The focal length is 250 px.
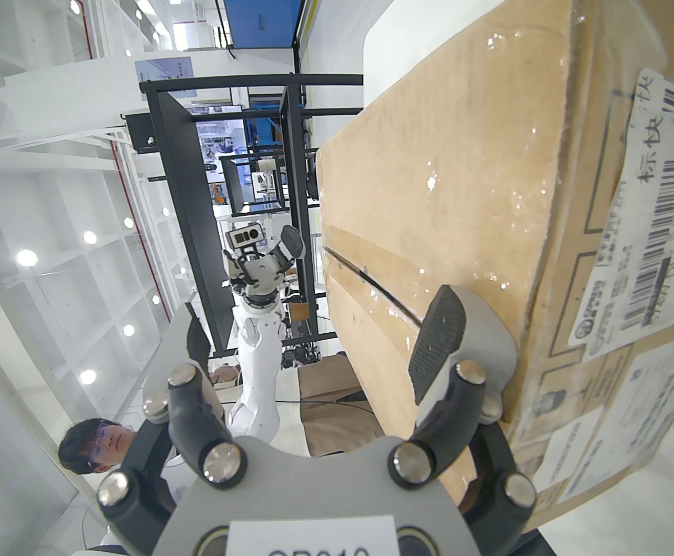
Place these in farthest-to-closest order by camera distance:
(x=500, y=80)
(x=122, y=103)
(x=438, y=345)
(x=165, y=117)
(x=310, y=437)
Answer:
(x=122, y=103)
(x=310, y=437)
(x=165, y=117)
(x=438, y=345)
(x=500, y=80)

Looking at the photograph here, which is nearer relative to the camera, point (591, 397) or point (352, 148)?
point (591, 397)

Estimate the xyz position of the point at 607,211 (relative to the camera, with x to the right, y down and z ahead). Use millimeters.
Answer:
(71, -16, 60)

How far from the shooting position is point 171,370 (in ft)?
0.265

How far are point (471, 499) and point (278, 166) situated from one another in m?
1.539

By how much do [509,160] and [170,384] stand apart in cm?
11.4

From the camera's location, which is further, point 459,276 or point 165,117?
point 165,117

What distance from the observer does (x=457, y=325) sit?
0.083 m

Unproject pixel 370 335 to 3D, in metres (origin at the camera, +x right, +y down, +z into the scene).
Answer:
(0.032, 0.052, 0.214)

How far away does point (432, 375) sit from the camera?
0.270 feet

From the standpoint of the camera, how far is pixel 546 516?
12.7 centimetres

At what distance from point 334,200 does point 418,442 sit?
0.781ft

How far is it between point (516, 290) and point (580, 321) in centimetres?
2.4

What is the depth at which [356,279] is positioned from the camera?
229 millimetres

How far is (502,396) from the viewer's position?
0.087m

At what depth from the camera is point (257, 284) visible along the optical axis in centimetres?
43.1

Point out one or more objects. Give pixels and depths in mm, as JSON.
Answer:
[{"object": "box", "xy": [446, 157], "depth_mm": 91}]

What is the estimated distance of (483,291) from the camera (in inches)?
3.35
